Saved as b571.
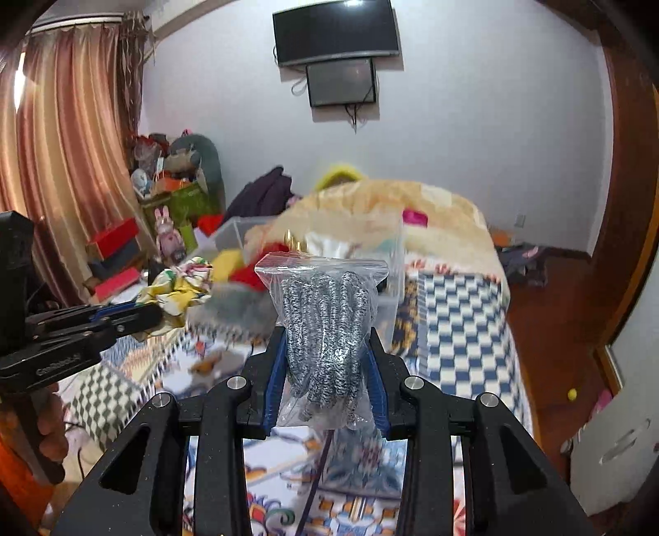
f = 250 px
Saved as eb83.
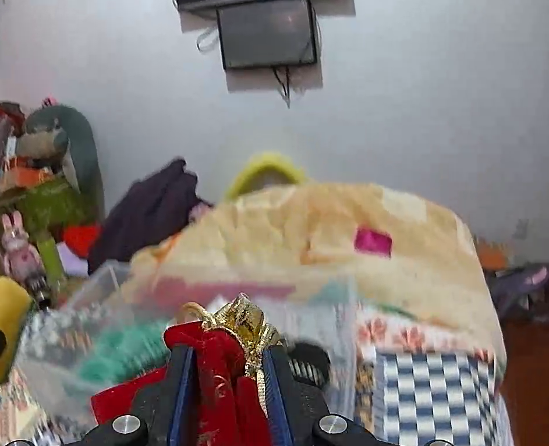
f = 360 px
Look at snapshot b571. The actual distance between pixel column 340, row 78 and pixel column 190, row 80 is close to 117.5 centimeters.
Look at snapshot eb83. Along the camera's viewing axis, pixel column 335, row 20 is 134.6 centimeters out.
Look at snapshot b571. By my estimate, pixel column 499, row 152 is 117.9 centimeters from the camera.
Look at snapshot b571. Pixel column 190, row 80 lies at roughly 132.1 centimeters from the camera.
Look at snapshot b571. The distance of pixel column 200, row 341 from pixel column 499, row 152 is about 177.1 centimeters.
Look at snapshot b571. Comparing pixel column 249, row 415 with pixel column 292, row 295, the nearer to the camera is pixel column 249, row 415.
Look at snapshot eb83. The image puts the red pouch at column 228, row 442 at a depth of 9.3 centimeters.
